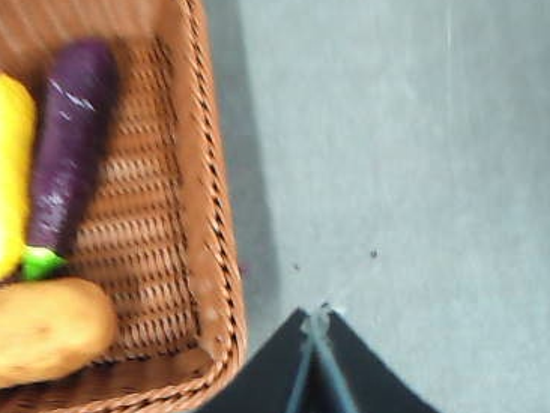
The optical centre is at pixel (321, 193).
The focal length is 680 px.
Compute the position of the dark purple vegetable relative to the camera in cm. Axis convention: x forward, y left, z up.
42.5, 14.8, 7.4
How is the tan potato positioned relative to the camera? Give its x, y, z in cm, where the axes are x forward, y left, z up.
36.5, 15.7, -7.4
